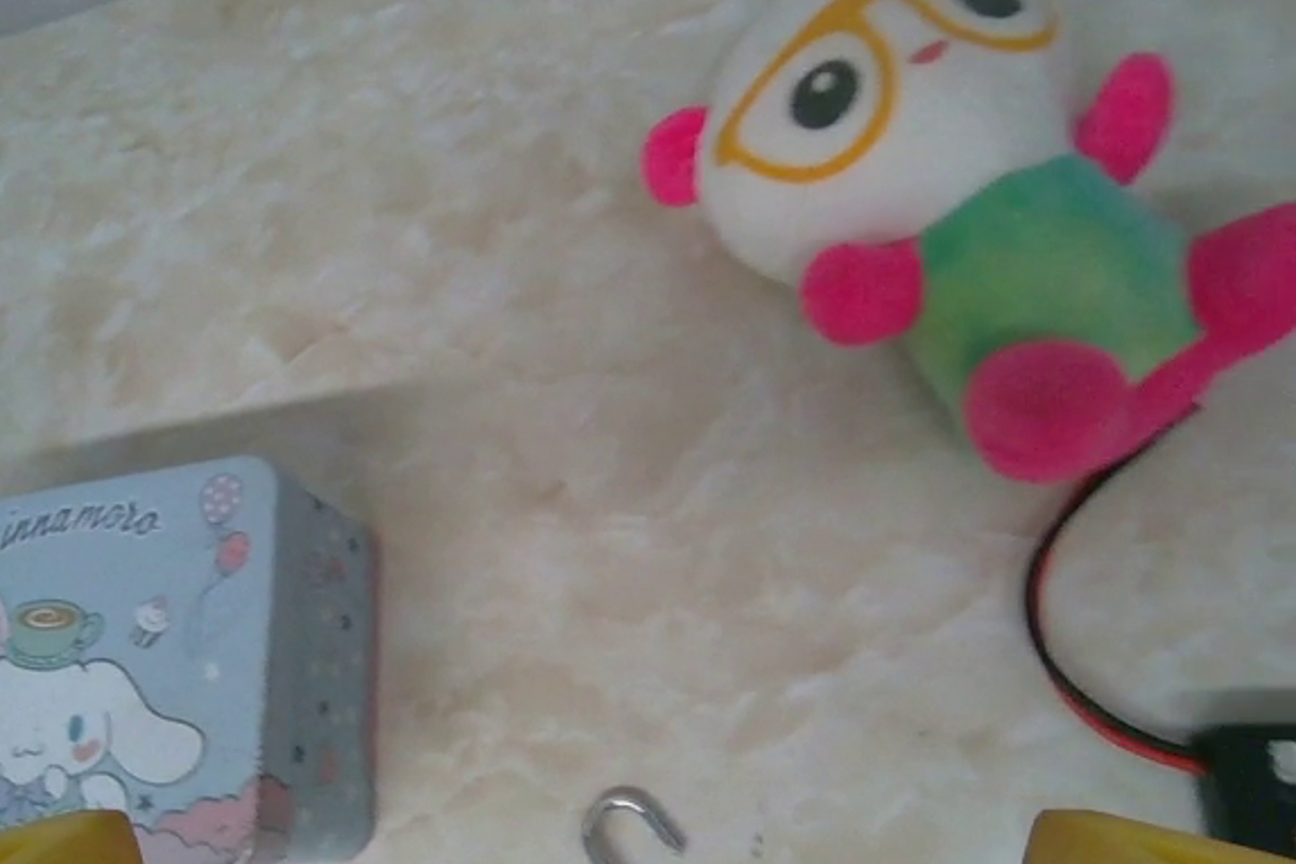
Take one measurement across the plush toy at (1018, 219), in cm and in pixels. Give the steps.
Real size ≈ 17.7 cm
Edges: (767, 12), (1213, 379)
Size in the image = sqrt((1213 - 767)^2 + (379 - 12)^2) = 578 px
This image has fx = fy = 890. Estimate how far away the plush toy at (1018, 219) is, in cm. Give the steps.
Depth = focal length * real size / size in the image = 890 * 17.7 / 578 = 27.3 cm
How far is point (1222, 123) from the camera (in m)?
0.314
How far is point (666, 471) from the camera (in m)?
0.328
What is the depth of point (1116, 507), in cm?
28.3
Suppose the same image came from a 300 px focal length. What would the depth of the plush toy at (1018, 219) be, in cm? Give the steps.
Depth = focal length * real size / size in the image = 300 * 17.7 / 578 = 9.2 cm
